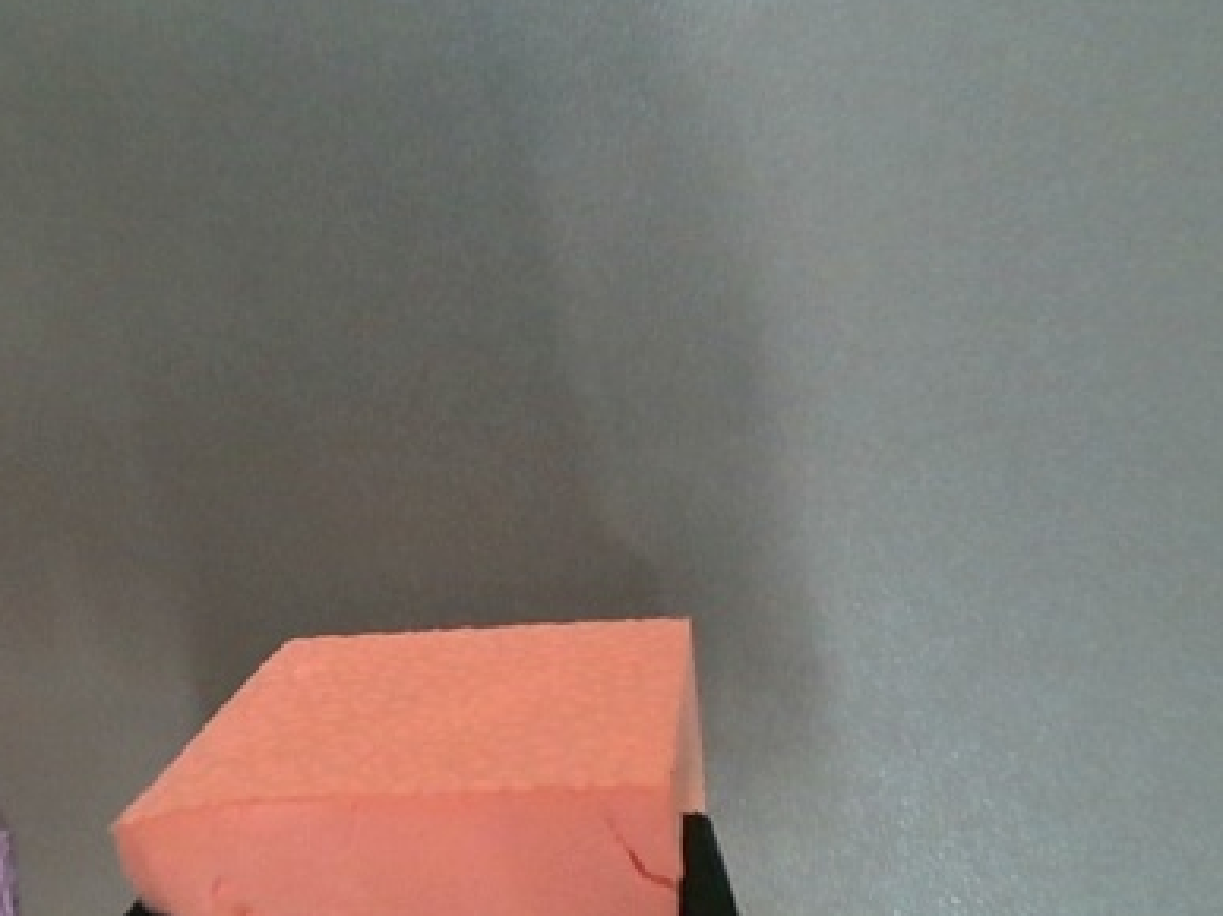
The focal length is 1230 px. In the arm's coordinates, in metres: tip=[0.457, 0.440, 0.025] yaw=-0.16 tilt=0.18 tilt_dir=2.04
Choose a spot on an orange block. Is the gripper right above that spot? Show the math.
Orange block: at (409, 854)
Going straight down, the gripper lands at: (451, 870)
Error right in the image ≈ 0.003 m
Error up in the image ≈ 0.017 m
Image right, in the arm's axes = (cos(yaw), sin(yaw)) = (cos(-0.16), sin(-0.16)) = (0.987, -0.159)
Image up, in the arm's axes = (-sin(yaw), cos(yaw)) = (0.159, 0.987)
Move = error right × image right + error up × image up = 0.003 × (0.987, -0.159) + 0.017 × (0.159, 0.987) = (0.006, 0.016) m
Goal = tip + move = (0.457, 0.440) + (0.006, 0.016) = (0.463, 0.456) m
Distance to move = √(0.006² + 0.016²) = 0.017 m
Lined up (within 0.02 m)? 0.017 < 0.02, so yes
